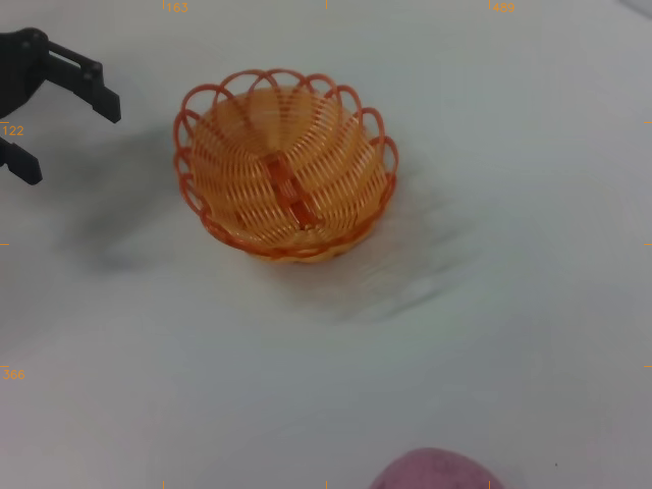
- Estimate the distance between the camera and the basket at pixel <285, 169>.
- About 41.1 cm.
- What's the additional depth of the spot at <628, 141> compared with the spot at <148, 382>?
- About 7.3 cm.
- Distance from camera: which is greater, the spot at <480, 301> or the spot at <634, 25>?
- The spot at <634, 25>.
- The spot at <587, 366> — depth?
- About 30.2 cm.
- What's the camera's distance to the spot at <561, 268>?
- About 34.2 cm.
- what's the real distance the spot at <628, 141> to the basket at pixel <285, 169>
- About 22.3 cm.
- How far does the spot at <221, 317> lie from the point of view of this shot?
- About 35.2 cm.
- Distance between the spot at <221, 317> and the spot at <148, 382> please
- About 5.2 cm.
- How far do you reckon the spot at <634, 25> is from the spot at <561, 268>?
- About 26.0 cm.
